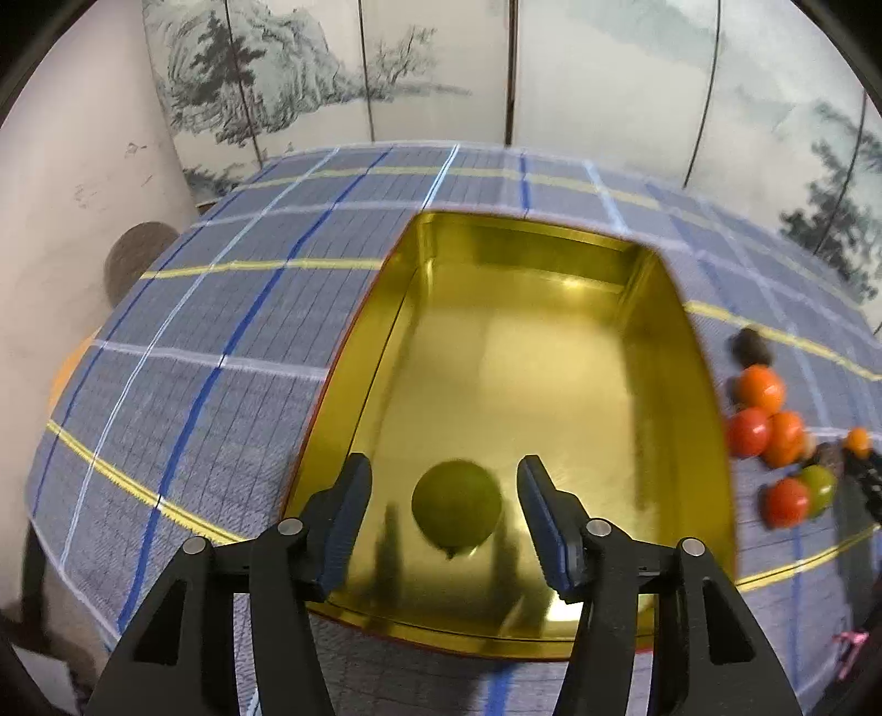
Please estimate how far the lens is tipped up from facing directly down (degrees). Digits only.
38
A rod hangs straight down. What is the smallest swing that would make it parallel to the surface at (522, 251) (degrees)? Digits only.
1
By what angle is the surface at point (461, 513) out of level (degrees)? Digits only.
27
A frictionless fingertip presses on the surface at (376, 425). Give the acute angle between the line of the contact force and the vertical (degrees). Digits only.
12
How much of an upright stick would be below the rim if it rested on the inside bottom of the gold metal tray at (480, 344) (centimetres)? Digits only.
4.2
